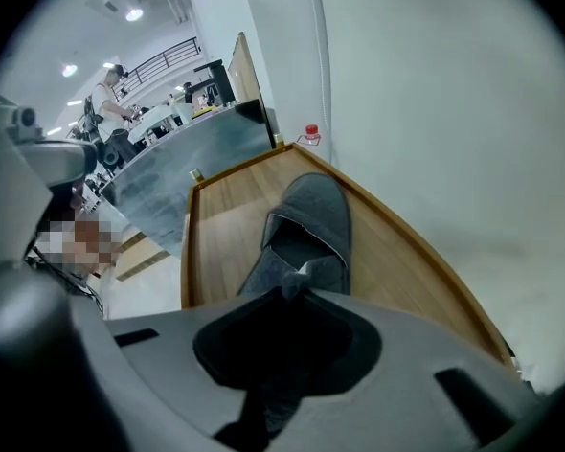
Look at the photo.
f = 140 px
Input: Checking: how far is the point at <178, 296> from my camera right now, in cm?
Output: 89.7
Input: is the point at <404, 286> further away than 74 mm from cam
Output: Yes
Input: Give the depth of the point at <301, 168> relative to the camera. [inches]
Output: 11.7
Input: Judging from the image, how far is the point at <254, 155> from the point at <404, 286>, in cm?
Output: 42.4
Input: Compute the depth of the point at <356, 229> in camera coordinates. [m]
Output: 0.187
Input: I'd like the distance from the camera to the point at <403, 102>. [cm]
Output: 15.9
